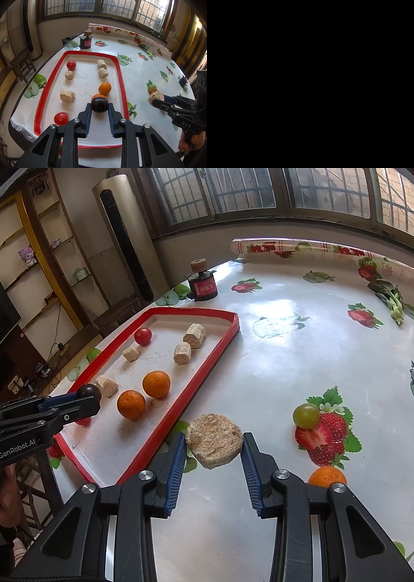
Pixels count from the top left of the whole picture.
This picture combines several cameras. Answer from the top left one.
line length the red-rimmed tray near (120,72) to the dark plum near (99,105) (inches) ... 6.5
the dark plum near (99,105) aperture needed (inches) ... 1.1
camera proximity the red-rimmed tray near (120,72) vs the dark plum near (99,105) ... dark plum
